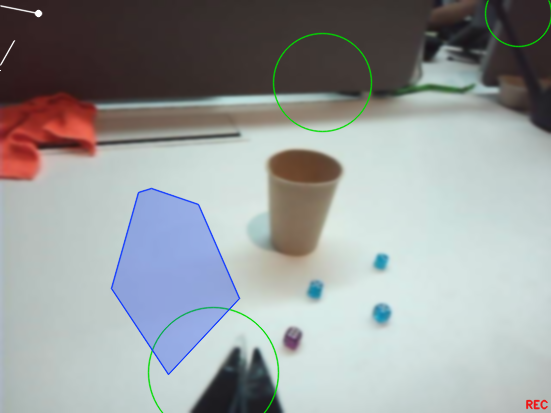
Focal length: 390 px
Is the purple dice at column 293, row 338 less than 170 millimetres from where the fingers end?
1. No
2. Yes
1
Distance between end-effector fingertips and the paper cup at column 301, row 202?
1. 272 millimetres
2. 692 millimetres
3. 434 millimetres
1
